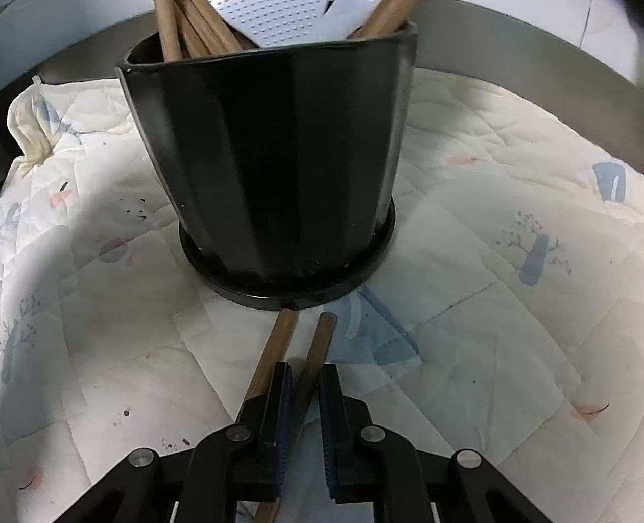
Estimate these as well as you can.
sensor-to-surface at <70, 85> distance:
0.201 meters
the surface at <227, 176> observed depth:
0.082 meters
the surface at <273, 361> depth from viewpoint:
0.121 meters
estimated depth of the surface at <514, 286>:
0.146 meters
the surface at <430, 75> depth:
0.191 meters
